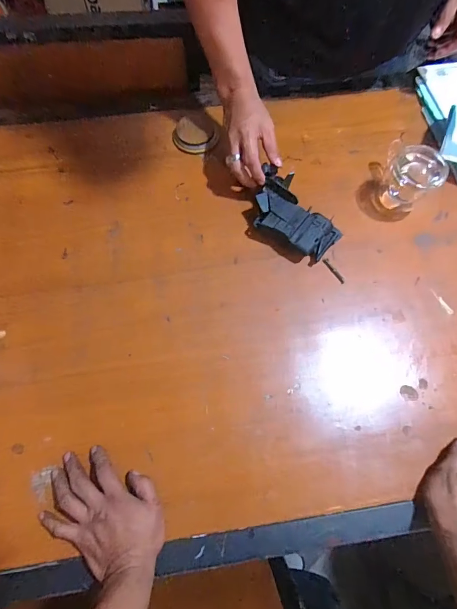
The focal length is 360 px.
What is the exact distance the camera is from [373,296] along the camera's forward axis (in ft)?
1.954

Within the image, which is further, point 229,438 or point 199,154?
point 199,154

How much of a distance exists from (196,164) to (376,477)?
0.588 meters

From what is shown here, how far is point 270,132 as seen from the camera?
0.600 metres

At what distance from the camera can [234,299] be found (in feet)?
1.884

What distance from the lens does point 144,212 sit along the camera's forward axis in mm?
635

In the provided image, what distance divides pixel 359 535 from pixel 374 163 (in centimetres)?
61.5

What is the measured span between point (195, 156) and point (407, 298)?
1.472 ft

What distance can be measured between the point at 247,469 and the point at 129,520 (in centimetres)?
16.1

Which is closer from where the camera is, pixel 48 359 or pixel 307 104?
pixel 48 359

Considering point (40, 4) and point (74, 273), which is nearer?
point (74, 273)

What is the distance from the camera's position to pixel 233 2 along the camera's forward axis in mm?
546

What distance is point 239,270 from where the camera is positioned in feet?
1.956

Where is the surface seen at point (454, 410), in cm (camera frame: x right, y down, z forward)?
(33.3, 15.7, 53.4)

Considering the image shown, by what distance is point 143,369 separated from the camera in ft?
1.773

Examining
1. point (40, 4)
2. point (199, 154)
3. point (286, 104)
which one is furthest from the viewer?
point (40, 4)

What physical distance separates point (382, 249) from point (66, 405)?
0.569m

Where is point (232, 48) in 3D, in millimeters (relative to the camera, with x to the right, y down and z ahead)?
(6, -403, 569)

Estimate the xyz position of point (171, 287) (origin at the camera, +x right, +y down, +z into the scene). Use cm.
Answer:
(-9.1, -2.7, 57.6)

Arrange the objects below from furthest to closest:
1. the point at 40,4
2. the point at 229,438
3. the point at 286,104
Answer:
the point at 40,4, the point at 286,104, the point at 229,438

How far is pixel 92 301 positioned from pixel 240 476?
0.344m

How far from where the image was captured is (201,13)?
0.546 m

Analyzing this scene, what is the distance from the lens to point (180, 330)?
1.825 ft
